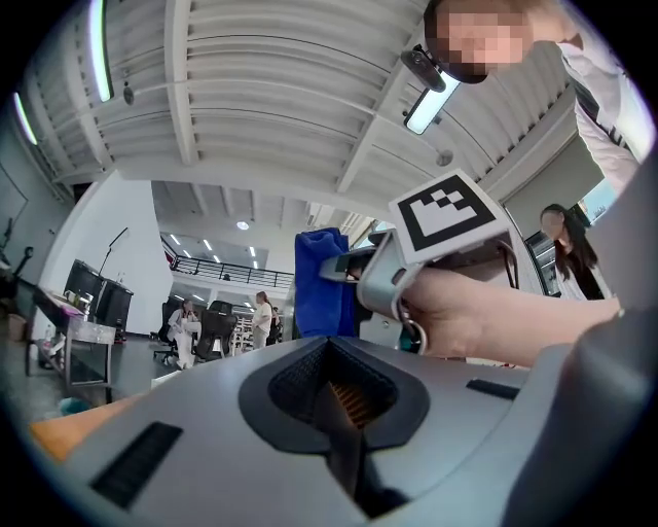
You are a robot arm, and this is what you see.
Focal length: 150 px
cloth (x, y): [324, 284]
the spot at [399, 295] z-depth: 10 centimetres
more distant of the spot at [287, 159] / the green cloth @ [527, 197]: not in frame
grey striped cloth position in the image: not in view
